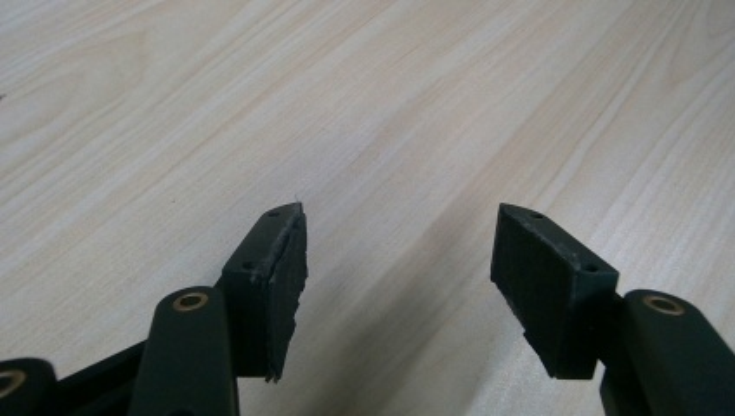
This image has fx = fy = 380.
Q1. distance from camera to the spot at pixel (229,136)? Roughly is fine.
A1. Around 147 millimeters.

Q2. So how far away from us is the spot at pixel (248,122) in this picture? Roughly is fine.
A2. Around 150 millimeters.

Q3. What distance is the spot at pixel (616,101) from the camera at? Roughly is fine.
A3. Around 163 millimeters.

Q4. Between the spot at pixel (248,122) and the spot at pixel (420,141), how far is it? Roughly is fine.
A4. Around 69 millimeters.

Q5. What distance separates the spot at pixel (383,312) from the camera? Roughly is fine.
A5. Around 127 millimeters.

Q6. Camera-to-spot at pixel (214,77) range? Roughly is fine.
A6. Around 157 millimeters.

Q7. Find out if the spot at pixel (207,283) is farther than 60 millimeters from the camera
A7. Yes.

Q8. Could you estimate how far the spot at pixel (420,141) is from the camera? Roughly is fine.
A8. Around 151 millimeters.

